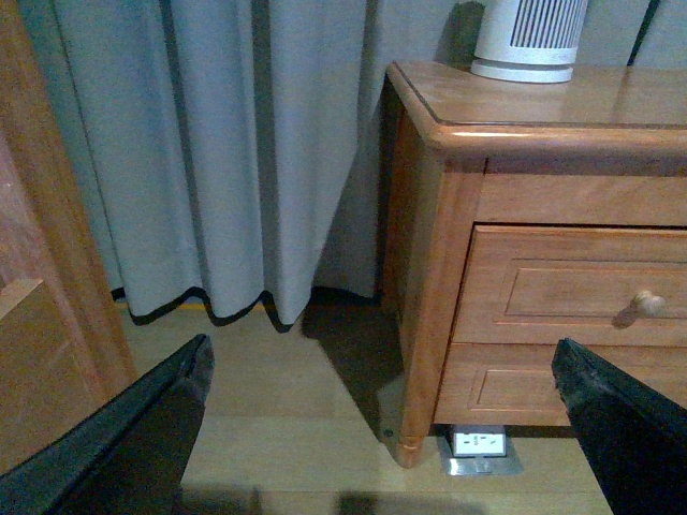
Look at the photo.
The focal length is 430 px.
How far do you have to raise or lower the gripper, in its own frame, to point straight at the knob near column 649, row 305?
6.9 inches down.

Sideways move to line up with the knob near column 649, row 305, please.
11.6 inches to the right.

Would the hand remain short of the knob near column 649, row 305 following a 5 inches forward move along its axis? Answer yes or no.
Yes.

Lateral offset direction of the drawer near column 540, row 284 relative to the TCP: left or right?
Right.

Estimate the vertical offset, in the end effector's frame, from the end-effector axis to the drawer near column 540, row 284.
6.5 inches down.

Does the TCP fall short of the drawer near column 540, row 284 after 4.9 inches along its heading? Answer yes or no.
Yes.

